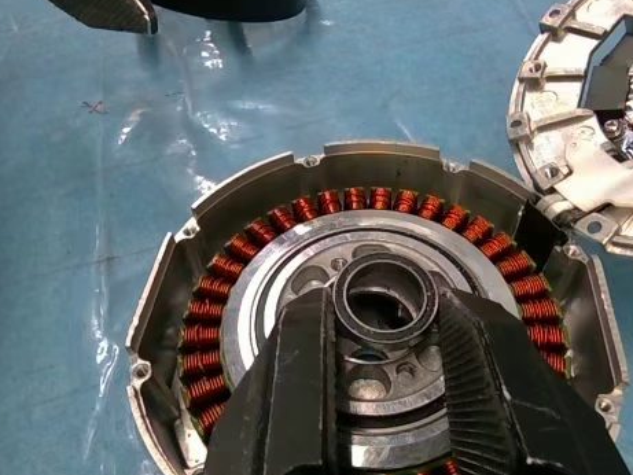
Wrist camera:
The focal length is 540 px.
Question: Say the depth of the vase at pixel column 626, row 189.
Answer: No vase visible

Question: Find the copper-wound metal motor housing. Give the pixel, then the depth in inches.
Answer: column 370, row 378, 4 inches

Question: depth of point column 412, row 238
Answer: About 4 inches

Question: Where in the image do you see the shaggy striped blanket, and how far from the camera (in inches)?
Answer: Can't see any shaggy striped blanket

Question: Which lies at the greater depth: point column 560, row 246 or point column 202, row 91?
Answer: Point column 202, row 91

